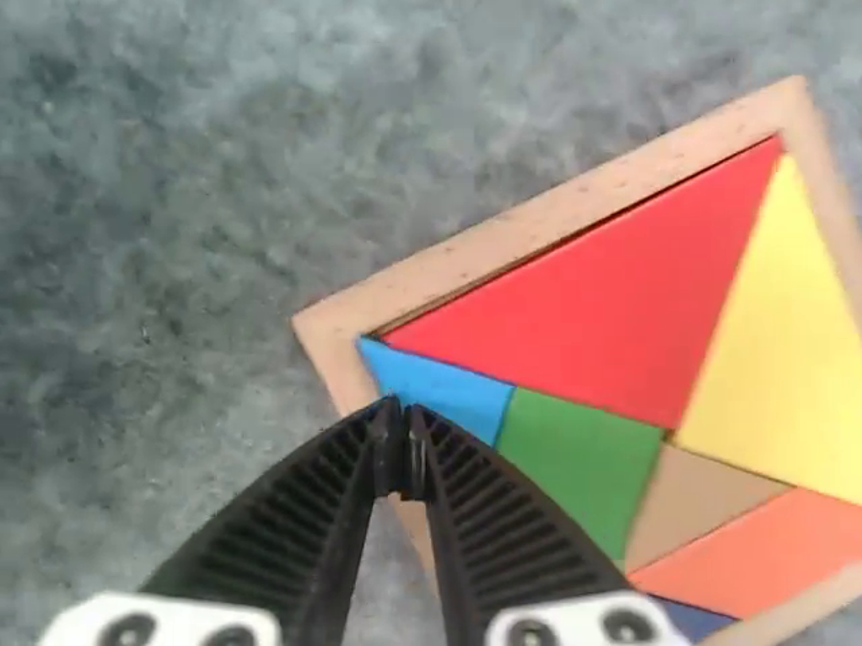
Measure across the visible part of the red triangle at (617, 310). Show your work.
Physical size ≈ 4.6 cm
Edge pixels: (580, 237), (676, 424)
Apparent size = √((676 − 580)² + (424 − 237)²) = 210 px
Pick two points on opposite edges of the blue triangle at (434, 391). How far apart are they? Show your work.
Physical size ≈ 3.0 cm
Edge pixels: (368, 368), (502, 416)
Apparent size = √((502 − 368)² + (416 − 368)²) = 142 px
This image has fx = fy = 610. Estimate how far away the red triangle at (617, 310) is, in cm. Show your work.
Distance from the camera = focal length × physical size ÷ apparent size = 610 × 4.6 ÷ 210 = 13.4 cm
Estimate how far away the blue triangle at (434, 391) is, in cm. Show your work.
Distance from the camera = focal length × physical size ÷ apparent size = 610 × 3.0 ÷ 142 = 12.9 cm
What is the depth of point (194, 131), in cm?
11.9
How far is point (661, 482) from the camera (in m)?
0.135
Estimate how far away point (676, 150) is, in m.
0.128
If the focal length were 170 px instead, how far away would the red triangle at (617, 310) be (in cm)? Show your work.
Distance from the camera = focal length × physical size ÷ apparent size = 170 × 4.6 ÷ 210 = 3.7 cm
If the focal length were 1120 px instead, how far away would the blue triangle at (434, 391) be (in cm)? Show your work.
Distance from the camera = focal length × physical size ÷ apparent size = 1120 × 3.0 ÷ 142 = 23.7 cm
